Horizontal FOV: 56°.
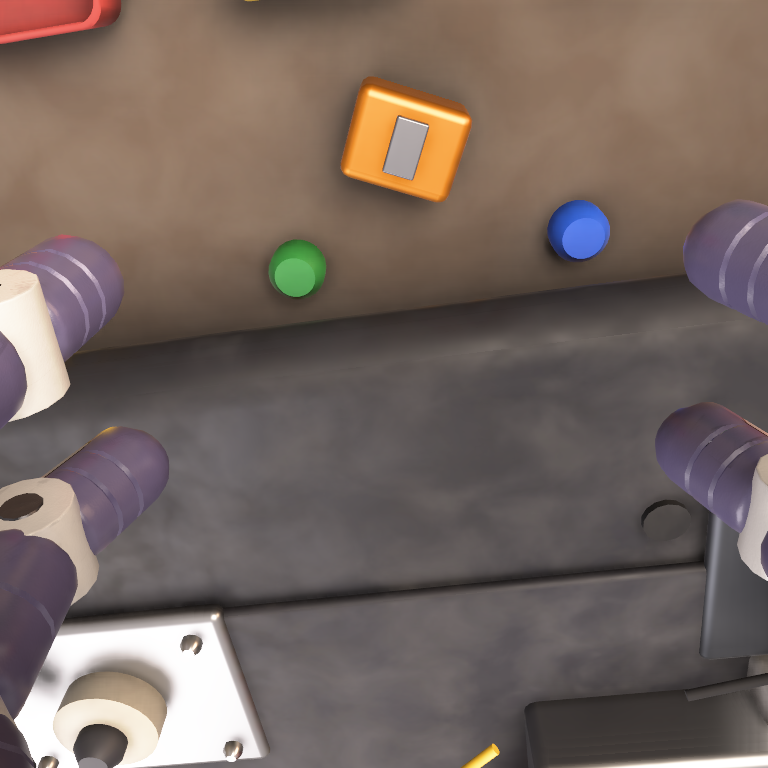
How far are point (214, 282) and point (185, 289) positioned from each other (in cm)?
1.6

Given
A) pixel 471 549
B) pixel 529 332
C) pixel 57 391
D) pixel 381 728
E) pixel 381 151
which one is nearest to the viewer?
pixel 57 391

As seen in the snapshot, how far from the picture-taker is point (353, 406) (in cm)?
33.9

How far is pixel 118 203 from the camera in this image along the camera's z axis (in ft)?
1.16

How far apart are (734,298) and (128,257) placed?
11.55 inches

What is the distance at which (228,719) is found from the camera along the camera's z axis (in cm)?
43.3

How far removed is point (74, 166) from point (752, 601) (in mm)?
410

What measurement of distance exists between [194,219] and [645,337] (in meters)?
0.22

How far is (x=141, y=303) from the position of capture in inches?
14.91

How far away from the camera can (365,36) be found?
0.32 metres

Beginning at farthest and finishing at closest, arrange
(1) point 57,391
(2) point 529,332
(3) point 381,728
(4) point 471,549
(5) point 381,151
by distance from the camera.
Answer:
1. (3) point 381,728
2. (4) point 471,549
3. (2) point 529,332
4. (5) point 381,151
5. (1) point 57,391

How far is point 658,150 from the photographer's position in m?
0.34

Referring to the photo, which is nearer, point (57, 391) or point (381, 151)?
point (57, 391)

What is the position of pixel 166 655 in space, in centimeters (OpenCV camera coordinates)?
(-12.3, 15.3, 40.6)

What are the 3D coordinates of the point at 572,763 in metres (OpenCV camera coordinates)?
(0.103, 0.208, 0.393)

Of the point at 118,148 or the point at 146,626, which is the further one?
the point at 146,626

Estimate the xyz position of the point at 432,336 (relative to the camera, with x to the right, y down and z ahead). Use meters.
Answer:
(0.022, -0.022, 0.333)

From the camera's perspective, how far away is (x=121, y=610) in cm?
40.7

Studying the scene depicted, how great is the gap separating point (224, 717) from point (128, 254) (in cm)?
27.7

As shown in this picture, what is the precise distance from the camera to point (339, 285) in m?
0.37

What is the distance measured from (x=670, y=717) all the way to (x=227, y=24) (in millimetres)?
427

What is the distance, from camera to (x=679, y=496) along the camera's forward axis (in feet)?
1.19

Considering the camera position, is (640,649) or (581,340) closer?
(581,340)
